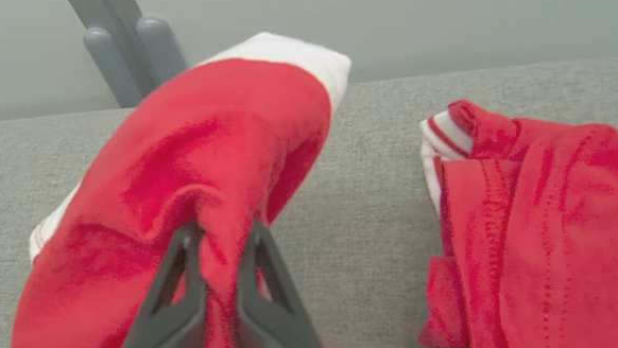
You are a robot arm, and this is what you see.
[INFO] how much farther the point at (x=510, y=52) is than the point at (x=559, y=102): 36 cm
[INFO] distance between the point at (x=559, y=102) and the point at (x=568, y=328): 14 cm
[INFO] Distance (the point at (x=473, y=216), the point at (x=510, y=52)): 49 cm
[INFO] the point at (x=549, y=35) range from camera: 60 cm
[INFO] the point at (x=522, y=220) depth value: 18 cm
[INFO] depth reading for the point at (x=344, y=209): 25 cm
